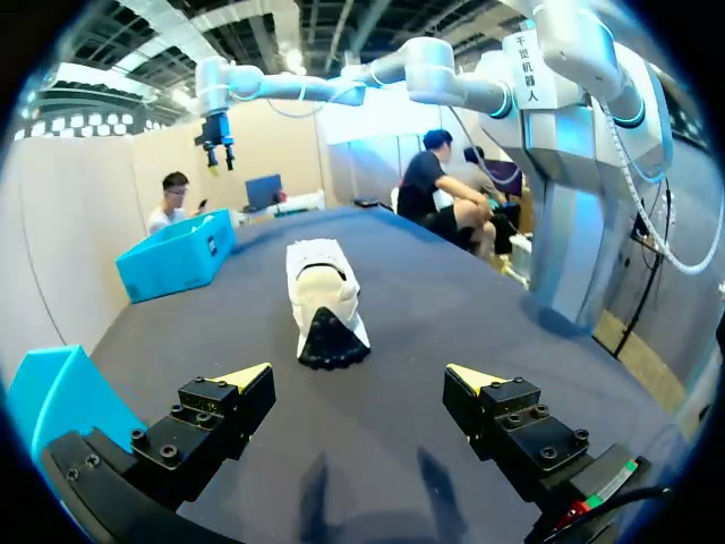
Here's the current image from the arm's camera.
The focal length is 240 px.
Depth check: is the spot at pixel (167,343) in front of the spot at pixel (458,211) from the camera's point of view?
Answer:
yep
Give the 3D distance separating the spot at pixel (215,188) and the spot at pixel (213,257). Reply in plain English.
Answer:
Straight-line distance, the spot at pixel (215,188) to the spot at pixel (213,257): 223.9cm.
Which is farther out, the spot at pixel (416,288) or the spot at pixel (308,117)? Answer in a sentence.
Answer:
Comparing how far the spot at pixel (416,288) and the spot at pixel (308,117) are from the camera, the farther is the spot at pixel (308,117).
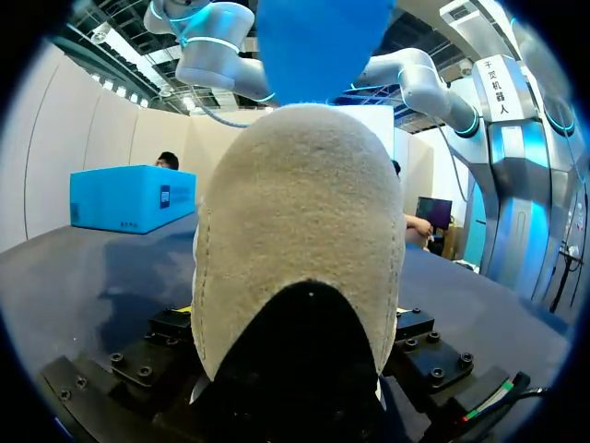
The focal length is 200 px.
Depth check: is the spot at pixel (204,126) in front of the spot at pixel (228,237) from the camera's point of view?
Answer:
nope
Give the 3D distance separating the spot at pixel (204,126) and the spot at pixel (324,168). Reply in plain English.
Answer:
Straight-line distance, the spot at pixel (204,126) to the spot at pixel (324,168): 278.8cm.
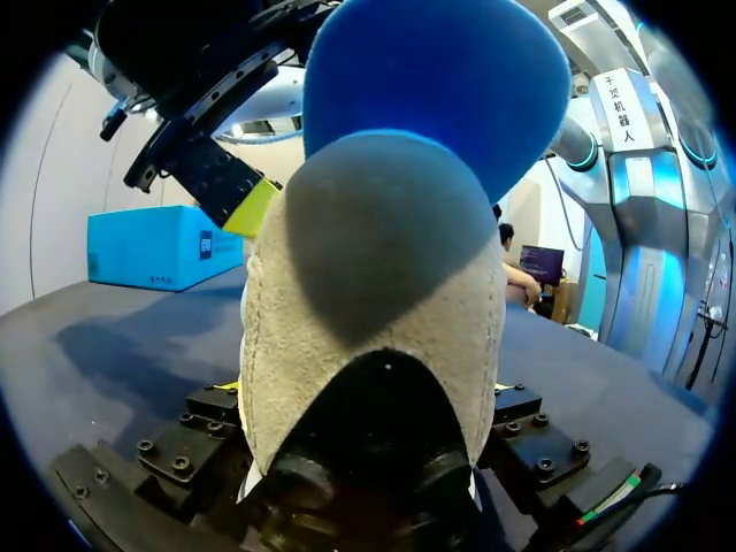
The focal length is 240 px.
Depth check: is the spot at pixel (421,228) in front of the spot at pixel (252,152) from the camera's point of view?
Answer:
yep
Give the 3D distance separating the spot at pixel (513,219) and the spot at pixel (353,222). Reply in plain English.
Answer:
Straight-line distance, the spot at pixel (513,219) to the spot at pixel (353,222): 286.6cm.
